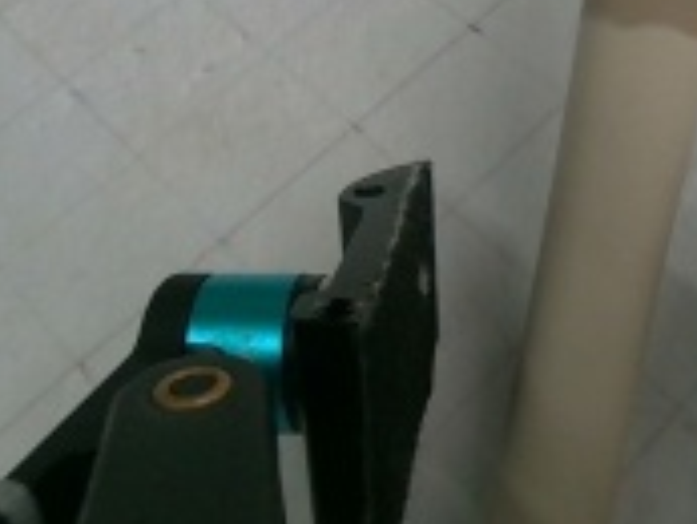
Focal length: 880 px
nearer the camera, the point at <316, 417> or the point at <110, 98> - The point at <316, 417>
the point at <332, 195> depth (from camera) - 12.2 cm
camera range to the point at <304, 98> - 12.9 cm
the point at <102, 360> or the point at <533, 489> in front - The point at <533, 489>
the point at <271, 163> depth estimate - 12.6 cm
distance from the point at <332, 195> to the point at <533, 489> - 5.3 cm
